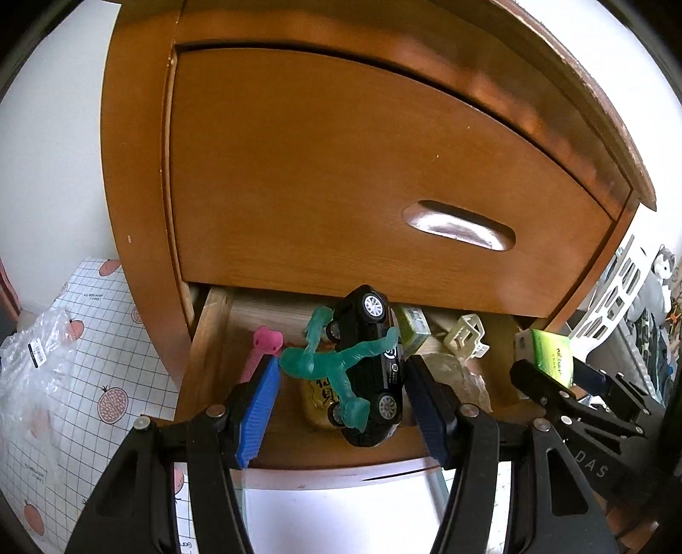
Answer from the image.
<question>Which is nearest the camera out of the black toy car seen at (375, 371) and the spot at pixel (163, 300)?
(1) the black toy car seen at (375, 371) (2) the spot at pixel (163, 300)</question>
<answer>1</answer>
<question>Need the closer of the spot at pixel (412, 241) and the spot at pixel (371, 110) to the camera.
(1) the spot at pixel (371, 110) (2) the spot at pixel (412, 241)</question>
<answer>1</answer>
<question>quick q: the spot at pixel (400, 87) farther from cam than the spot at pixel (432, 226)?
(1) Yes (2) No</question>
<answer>2</answer>
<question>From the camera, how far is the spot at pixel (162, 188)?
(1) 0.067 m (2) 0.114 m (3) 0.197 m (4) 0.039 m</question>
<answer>2</answer>
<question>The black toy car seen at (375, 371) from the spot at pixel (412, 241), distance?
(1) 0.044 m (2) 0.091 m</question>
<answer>2</answer>
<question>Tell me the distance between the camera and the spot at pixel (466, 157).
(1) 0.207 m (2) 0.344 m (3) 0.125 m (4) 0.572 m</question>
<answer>3</answer>
